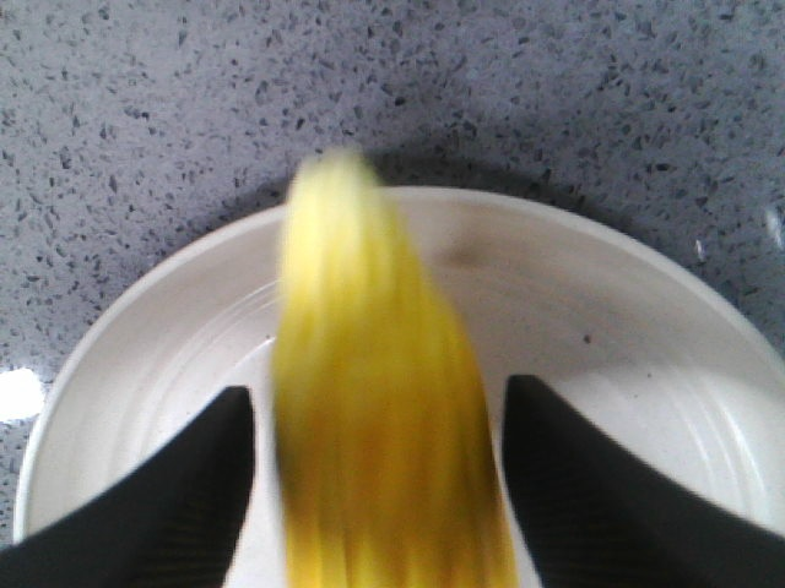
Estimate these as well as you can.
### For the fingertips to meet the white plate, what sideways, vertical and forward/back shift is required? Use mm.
Right: 43 millimeters / up: 14 millimeters / forward: 24 millimeters.

